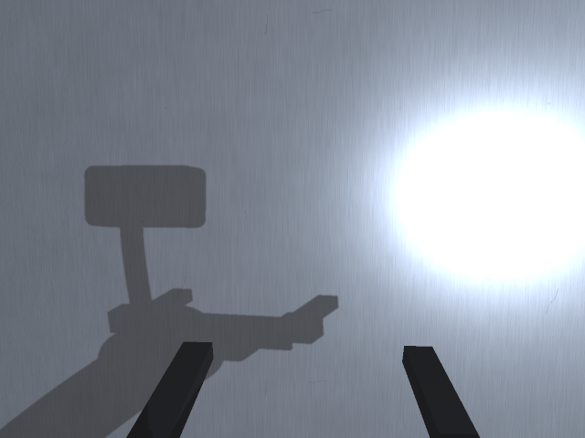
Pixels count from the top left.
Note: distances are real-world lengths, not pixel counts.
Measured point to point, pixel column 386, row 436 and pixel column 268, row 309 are 142 millimetres apart.
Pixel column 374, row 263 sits 250 millimetres from the camera.
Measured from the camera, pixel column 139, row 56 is 270 millimetres away.
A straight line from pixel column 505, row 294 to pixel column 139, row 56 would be 345 millimetres long.
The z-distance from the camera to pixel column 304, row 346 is 264 millimetres.
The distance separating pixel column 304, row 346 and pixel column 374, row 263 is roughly 89 millimetres.
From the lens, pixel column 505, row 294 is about 234 millimetres away.
